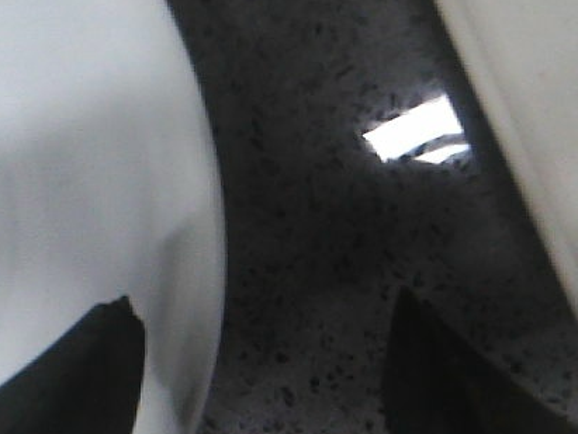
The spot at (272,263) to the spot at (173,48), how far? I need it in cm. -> 4.4 centimeters.
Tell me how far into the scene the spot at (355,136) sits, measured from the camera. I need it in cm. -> 12.5 centimeters.
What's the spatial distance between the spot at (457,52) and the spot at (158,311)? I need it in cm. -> 7.3 centimeters.
